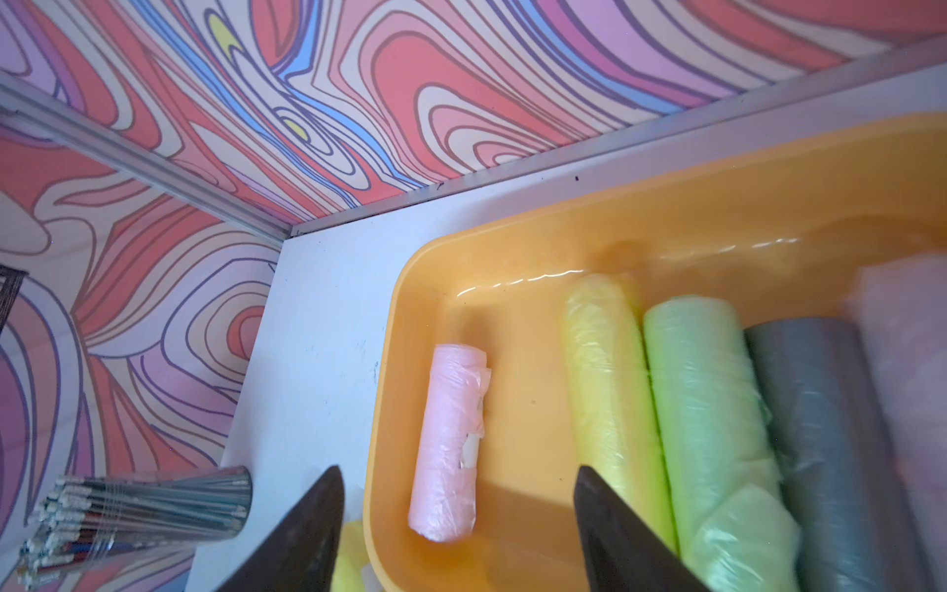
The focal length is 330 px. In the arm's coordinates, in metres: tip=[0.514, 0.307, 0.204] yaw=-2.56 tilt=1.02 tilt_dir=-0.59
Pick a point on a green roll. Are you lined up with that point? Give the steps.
Green roll: at (738, 531)
Where the gripper would land if it went straight down: (597, 473)
Error right in the image ~ 0.069 m
Error up in the image ~ -0.020 m
Image right, in the arm's axes = (cos(yaw), sin(yaw)) = (cos(-2.56), sin(-2.56)) = (-0.836, -0.549)
Image up, in the arm's axes = (-sin(yaw), cos(yaw)) = (0.549, -0.836)
Move = error right * image right + error up * image up = 0.069 * (-0.836, -0.549) + (-0.020) * (0.549, -0.836) = (-0.069, -0.021) m
Goal = tip + move = (0.514, 0.307) + (-0.069, -0.021) = (0.445, 0.286) m
Length of the move = sqrt((-0.069)**2 + (-0.021)**2) = 0.072 m
Lined up (within 0.02 m)? 0.072 >= 0.02, so no
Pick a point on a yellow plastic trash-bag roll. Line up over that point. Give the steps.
Yellow plastic trash-bag roll: at (616, 438)
Where the gripper would land if it went straight down: (597, 473)
Error right in the image ~ 0.023 m
Error up in the image ~ 0.018 m
Image right, in the arm's axes = (cos(yaw), sin(yaw)) = (cos(-2.56), sin(-2.56)) = (-0.836, -0.549)
Image up, in the arm's axes = (-sin(yaw), cos(yaw)) = (0.549, -0.836)
Move = error right * image right + error up * image up = 0.023 * (-0.836, -0.549) + 0.018 * (0.549, -0.836) = (-0.009, -0.028) m
Goal = tip + move = (0.514, 0.307) + (-0.009, -0.028) = (0.505, 0.279) m
Length of the move = sqrt((-0.009)**2 + (-0.028)**2) = 0.029 m
Already lined up (within 0.02 m)? 0.029 >= 0.02, so no
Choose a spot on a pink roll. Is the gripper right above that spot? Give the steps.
Pink roll: at (442, 514)
Where the gripper would land if it went straight down: (597, 473)
Error right in the image ~ -0.108 m
Error up in the image ~ -0.027 m
Image right, in the arm's axes = (cos(yaw), sin(yaw)) = (cos(-2.56), sin(-2.56)) = (-0.836, -0.549)
Image up, in the arm's axes = (-sin(yaw), cos(yaw)) = (0.549, -0.836)
Move = error right * image right + error up * image up = -0.108 * (-0.836, -0.549) + (-0.027) * (0.549, -0.836) = (0.075, 0.082) m
Goal = tip + move = (0.514, 0.307) + (0.075, 0.082) = (0.589, 0.389) m
Length of the move = sqrt(0.075**2 + 0.082**2) = 0.111 m
Lined up (within 0.02 m)? 0.111 >= 0.02, so no
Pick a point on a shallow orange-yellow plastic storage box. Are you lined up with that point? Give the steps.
Shallow orange-yellow plastic storage box: at (761, 229)
Where the gripper would land if it went straight down: (597, 473)
Error right in the image ~ 0.126 m
Error up in the image ~ 0.134 m
Image right, in the arm's axes = (cos(yaw), sin(yaw)) = (cos(-2.56), sin(-2.56)) = (-0.836, -0.549)
Image up, in the arm's axes = (-sin(yaw), cos(yaw)) = (0.549, -0.836)
Move = error right * image right + error up * image up = 0.126 * (-0.836, -0.549) + 0.134 * (0.549, -0.836) = (-0.032, -0.181) m
Goal = tip + move = (0.514, 0.307) + (-0.032, -0.181) = (0.482, 0.126) m
Length of the move = sqrt((-0.032)**2 + (-0.181)**2) = 0.184 m
Lined up (within 0.02 m)? 0.184 >= 0.02, so no
